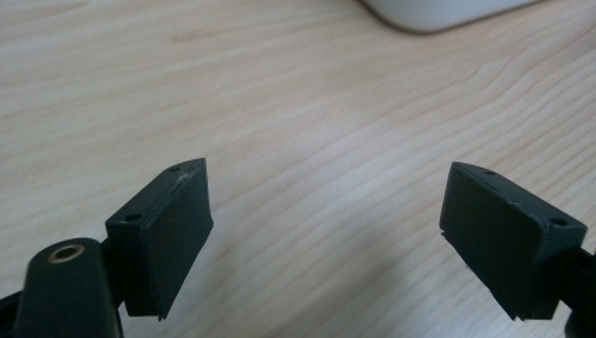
camera range to the spot at pixel x=7, y=140 (meters): 0.130
farther item, the spot at pixel x=227, y=296 vs the spot at pixel x=197, y=31: spot at pixel x=197, y=31
the spot at pixel x=68, y=20 depth estimate (meters): 0.173
the spot at pixel x=68, y=20 ↔ the spot at pixel x=492, y=242 distance (meters): 0.230
measured depth of the spot at pixel x=189, y=211 (meters): 0.081
distance to the spot at pixel x=487, y=310 minus distance to the spot at pixel x=492, y=242 (meters): 0.031
